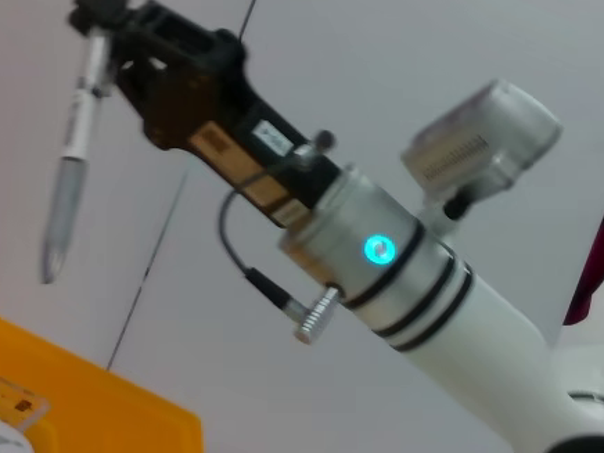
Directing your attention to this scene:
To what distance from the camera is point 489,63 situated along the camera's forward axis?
0.82 metres

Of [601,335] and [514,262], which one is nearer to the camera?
[514,262]

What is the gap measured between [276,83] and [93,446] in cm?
45.6

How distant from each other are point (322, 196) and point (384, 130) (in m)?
0.41

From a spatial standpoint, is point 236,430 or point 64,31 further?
point 236,430

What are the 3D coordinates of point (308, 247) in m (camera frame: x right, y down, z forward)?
(0.003, 0.011, 0.440)

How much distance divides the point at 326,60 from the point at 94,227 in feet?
0.94

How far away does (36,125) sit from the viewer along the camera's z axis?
2.028 ft

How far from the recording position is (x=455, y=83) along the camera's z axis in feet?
2.69

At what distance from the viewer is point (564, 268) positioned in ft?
2.57

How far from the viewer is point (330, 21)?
2.787 ft

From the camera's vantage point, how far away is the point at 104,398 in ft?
1.68

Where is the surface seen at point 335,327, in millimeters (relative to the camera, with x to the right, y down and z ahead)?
(33, 99, 821)

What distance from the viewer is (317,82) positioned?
84.8cm

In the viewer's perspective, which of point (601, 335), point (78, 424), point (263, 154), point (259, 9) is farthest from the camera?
point (601, 335)

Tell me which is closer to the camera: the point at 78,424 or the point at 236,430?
the point at 78,424

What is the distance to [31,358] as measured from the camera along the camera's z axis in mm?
535

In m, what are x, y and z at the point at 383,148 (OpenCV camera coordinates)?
(0.080, -0.076, 0.830)

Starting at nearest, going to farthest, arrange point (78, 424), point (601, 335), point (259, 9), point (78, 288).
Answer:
1. point (78, 424)
2. point (78, 288)
3. point (259, 9)
4. point (601, 335)

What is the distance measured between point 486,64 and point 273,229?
262 millimetres

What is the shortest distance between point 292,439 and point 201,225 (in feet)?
0.76

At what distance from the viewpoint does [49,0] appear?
1.910 ft

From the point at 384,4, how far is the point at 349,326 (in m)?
0.32
